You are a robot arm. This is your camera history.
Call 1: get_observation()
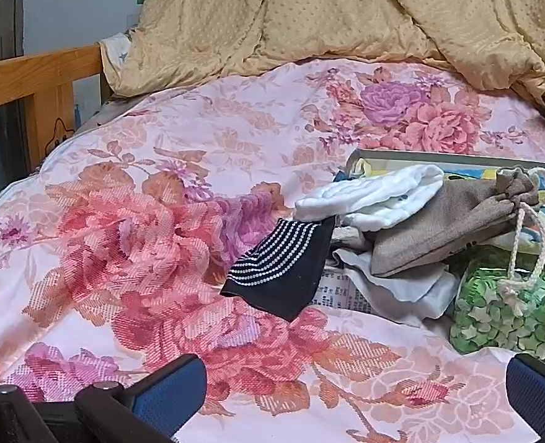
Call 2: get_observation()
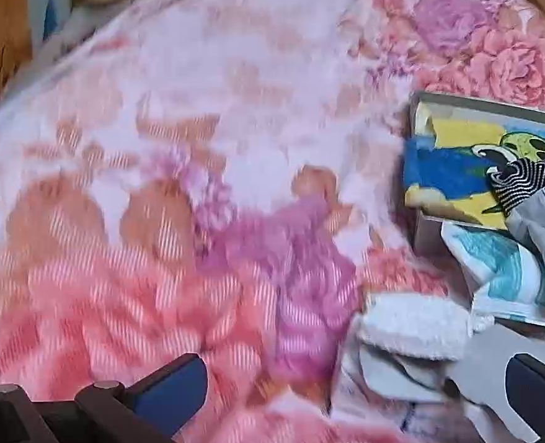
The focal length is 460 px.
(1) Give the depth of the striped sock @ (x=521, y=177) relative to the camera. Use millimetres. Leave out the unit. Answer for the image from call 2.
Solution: 376
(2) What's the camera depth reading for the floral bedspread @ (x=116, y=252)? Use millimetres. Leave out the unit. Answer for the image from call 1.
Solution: 322
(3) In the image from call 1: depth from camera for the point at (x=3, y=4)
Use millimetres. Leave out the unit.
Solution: 1344
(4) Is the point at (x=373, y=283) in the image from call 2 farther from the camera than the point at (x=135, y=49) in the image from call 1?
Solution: no
